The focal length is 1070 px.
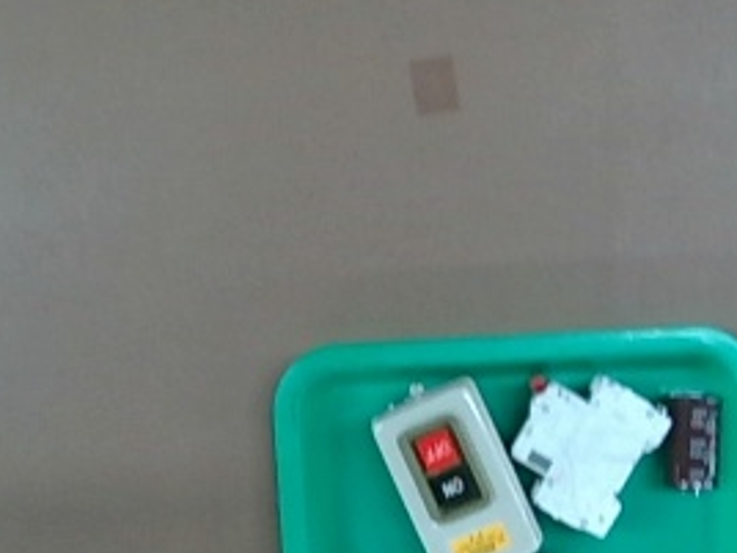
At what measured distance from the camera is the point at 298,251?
0.60m

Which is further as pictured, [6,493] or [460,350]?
[6,493]

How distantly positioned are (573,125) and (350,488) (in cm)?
23.6

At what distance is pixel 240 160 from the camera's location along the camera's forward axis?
0.61 m

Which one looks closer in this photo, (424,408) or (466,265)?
(424,408)

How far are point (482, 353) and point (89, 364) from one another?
224 millimetres

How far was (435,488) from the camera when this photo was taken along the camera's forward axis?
1.783 ft

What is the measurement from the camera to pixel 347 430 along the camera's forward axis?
59.5cm

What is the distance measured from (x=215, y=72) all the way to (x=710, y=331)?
306mm

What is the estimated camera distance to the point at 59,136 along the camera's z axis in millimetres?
618

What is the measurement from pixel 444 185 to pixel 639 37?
0.13 meters

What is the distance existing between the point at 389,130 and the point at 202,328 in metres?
0.15

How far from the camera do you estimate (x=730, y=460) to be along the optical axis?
0.57 meters

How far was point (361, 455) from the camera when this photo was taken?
1.951ft

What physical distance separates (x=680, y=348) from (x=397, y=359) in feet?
0.50

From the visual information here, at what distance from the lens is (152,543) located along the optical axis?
611mm

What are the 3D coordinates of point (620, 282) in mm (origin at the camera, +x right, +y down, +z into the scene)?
(139, 3, 584)

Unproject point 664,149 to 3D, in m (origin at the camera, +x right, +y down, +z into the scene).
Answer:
(0.162, -0.069, 0.582)

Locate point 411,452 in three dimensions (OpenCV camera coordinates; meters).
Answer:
(0.022, 0.092, 0.547)

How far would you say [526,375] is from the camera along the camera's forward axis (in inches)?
22.82
